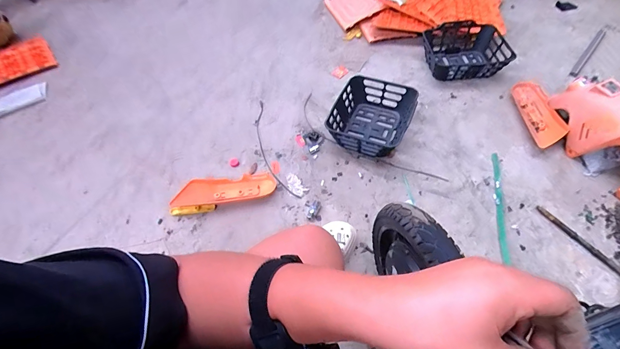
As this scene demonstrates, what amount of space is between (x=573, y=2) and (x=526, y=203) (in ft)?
4.920

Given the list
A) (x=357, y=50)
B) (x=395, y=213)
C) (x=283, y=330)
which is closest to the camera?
(x=283, y=330)

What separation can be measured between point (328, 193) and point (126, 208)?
0.735m

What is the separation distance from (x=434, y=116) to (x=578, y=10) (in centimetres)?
124.7

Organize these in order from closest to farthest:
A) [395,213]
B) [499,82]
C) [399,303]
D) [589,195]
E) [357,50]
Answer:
[399,303] < [395,213] < [589,195] < [499,82] < [357,50]

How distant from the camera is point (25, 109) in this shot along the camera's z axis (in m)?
1.308

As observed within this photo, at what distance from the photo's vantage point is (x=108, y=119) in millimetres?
1269

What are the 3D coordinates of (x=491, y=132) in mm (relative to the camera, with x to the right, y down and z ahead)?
(717, -166, 1207)

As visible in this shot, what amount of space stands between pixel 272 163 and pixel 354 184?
31.6 centimetres

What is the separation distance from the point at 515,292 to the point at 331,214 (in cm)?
83.0

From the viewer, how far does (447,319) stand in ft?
0.646

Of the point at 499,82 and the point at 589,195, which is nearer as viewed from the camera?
the point at 589,195

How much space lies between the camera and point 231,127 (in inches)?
48.47

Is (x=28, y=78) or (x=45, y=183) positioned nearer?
(x=45, y=183)

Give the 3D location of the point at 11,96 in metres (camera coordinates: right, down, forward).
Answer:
(-1.313, -0.344, 1.349)

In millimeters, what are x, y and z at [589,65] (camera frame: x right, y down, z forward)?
(1275, -495, 1396)

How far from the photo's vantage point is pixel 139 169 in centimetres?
116.8

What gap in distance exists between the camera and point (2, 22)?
1469 mm

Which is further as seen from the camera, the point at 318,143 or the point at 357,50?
the point at 357,50

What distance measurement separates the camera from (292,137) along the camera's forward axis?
1.198 m

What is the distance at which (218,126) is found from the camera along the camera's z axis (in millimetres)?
1228

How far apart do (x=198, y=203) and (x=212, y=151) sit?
0.805 ft

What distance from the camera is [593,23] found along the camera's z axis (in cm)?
161.0
